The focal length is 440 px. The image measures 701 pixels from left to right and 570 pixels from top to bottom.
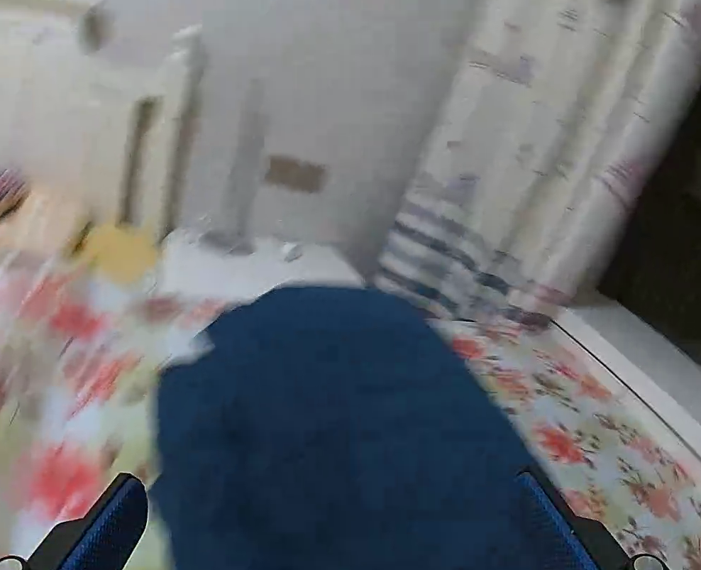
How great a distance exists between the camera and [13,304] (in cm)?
34.0

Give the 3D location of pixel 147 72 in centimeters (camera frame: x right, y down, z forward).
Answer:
(-50.1, -56.6, 93.9)

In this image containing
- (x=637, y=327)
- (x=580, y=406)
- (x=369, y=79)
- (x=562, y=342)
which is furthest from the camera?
(x=369, y=79)

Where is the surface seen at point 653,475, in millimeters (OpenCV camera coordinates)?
(421, 239, 450)

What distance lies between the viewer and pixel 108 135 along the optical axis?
97.5 centimetres

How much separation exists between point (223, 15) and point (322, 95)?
36.8 centimetres

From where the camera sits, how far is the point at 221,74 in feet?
3.46

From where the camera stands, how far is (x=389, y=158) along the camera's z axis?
1.32m

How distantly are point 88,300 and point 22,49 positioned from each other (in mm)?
908

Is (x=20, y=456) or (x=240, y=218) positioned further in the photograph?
(x=240, y=218)

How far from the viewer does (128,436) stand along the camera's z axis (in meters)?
0.29

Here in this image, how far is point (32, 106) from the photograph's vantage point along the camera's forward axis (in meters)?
0.86

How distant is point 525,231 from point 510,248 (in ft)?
0.17

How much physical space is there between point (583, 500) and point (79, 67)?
1.32 m

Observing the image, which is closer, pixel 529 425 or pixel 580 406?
pixel 529 425

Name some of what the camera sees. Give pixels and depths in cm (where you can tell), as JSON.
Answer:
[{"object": "patterned curtain", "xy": [576, 98], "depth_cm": 78.1}, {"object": "floral bed sheet", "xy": [611, 453], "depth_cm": 47.8}, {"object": "dark blue garment", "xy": [349, 488]}]

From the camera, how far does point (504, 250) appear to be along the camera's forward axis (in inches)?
37.04

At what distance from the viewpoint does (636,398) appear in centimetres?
61.2
